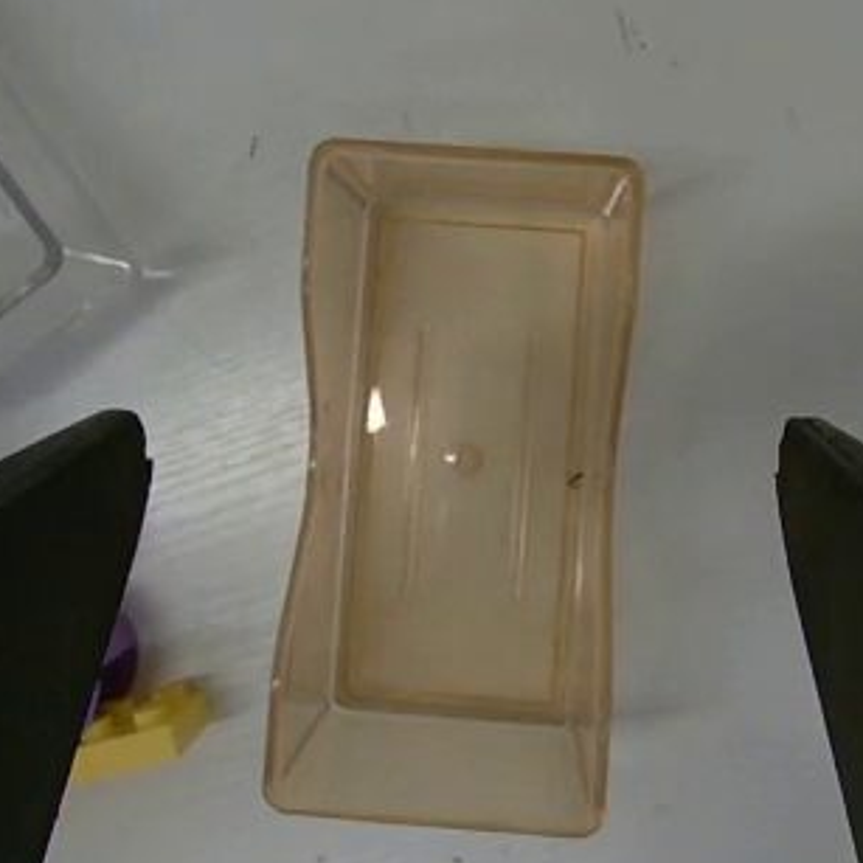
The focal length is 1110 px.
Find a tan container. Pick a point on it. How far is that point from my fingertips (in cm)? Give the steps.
Where the fingertips would meet: at (456, 443), depth ≈ 14.9 cm
Tan container: at (439, 695), depth ≈ 32.0 cm
Ahead = object depth − fingertip depth = 32.0 − 14.9 = 17.1 cm
Right of the fingertips ≈ -1.2 cm
Down from the fingertips ≈ 9.5 cm
Total distance = √(ahead² + right² + down²) = √(17.1² + (-1.2)² + 9.5²) = 19.6 cm
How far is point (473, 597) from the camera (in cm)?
32.1
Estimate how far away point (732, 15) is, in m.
0.329
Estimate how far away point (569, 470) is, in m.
0.323
